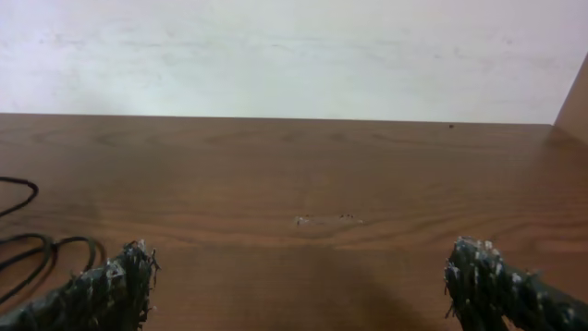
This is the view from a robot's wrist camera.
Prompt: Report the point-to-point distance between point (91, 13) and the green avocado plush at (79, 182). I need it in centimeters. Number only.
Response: not visible

Prompt: Does this frame include the white wall? (yes/no)
Response: yes

